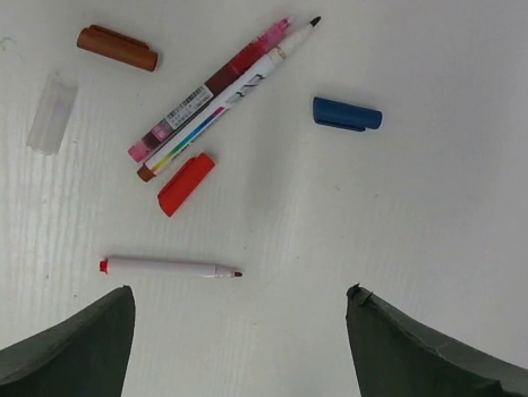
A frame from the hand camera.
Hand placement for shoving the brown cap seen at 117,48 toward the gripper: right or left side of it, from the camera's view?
left
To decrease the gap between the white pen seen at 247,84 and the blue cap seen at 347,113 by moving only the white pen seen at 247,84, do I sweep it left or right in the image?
right
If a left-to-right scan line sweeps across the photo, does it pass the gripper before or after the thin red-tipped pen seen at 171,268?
after
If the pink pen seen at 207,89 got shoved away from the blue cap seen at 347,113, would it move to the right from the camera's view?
no
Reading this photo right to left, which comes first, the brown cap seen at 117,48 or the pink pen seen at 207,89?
the pink pen
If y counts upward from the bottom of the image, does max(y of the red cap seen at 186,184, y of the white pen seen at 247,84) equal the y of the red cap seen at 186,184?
no
